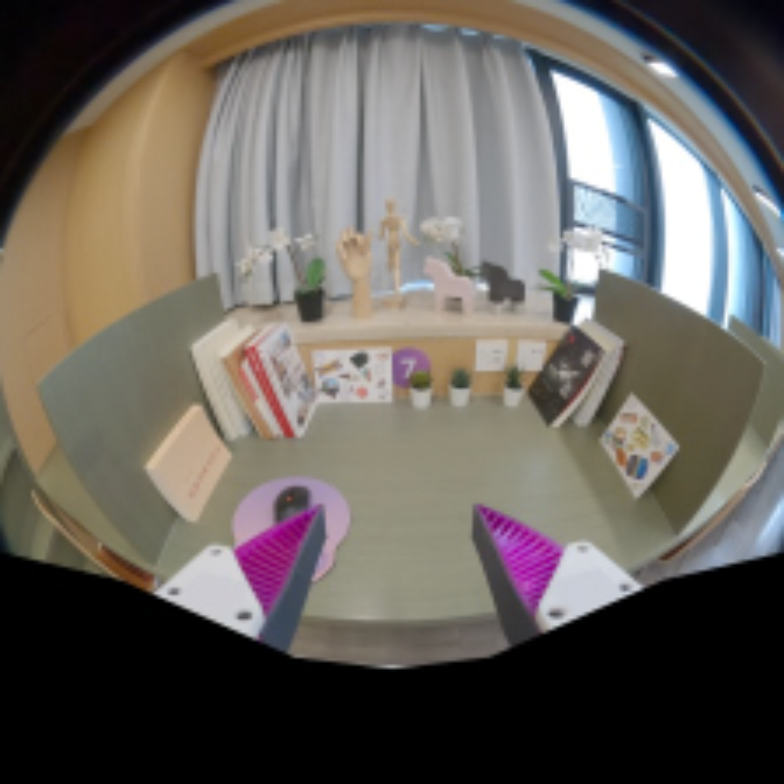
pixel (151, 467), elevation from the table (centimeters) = 14.5
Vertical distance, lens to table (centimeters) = 45.8
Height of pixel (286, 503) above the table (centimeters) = 4.4
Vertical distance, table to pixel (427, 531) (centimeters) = 0.0
